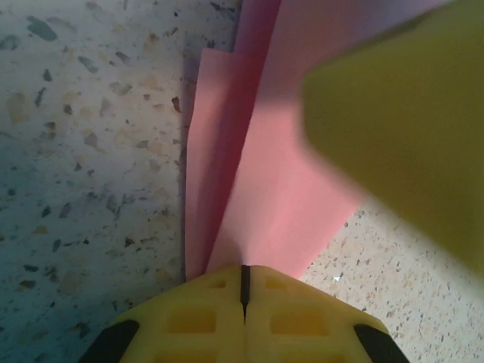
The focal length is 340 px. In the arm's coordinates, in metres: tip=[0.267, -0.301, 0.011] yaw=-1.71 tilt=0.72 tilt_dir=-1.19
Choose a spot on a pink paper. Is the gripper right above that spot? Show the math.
Pink paper: pixel (288, 205)
Where the gripper would land: (238, 279)
Gap right in the image ~ 0.018 m
Gap up in the image ~ 0.019 m
Image right, in the arm's axes = (cos(yaw), sin(yaw)) = (cos(-1.71), sin(-1.71)) = (-0.139, -0.990)
Image up, in the arm's axes = (-sin(yaw), cos(yaw)) = (0.990, -0.139)
Move = gap right * image right + gap up * image up = 0.018 * (-0.139, -0.990) + 0.019 * (0.990, -0.139) = (0.016, -0.020) m
Target = tip + move = (0.267, -0.301) + (0.016, -0.020) = (0.283, -0.321) m
Length of the move = sqrt(0.016**2 + (-0.020)**2) = 0.026 m
Lined up (within 0.02 m)? 0.026 >= 0.02, so no
